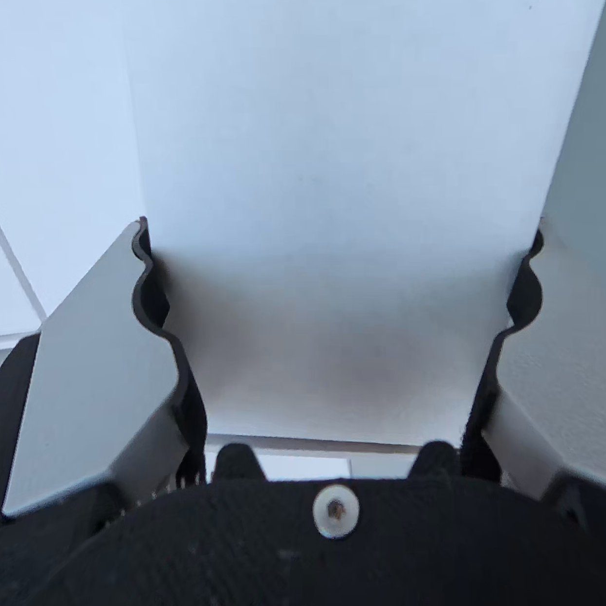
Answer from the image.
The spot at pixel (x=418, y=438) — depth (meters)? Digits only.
0.147
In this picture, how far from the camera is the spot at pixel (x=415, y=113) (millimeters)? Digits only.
85
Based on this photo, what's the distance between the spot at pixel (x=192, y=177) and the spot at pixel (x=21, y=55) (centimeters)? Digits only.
9.4
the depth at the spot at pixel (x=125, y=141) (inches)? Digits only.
5.8
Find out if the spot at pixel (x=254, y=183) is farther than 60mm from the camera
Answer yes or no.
yes
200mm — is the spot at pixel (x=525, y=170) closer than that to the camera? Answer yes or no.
yes
